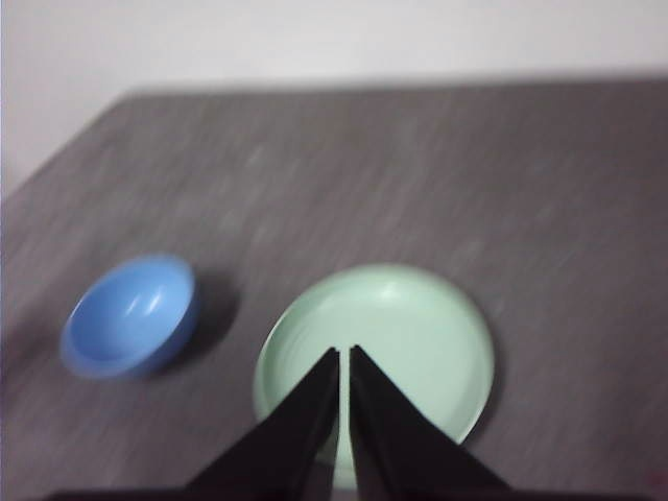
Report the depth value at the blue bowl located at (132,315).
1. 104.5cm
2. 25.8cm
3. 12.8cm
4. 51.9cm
4.
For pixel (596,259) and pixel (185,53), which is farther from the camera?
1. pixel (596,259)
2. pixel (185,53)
2.
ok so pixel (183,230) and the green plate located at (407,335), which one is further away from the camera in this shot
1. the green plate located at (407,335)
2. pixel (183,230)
2.
